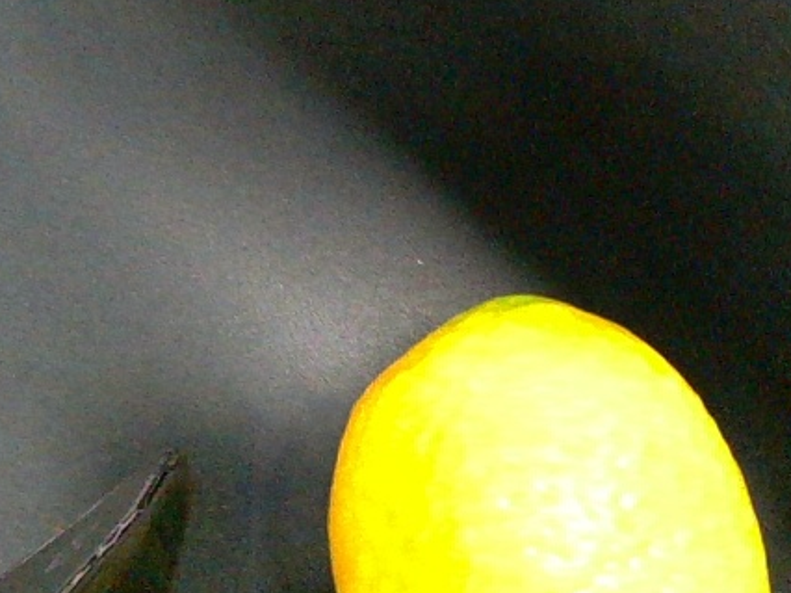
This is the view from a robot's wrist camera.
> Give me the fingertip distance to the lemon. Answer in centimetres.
2.4 cm
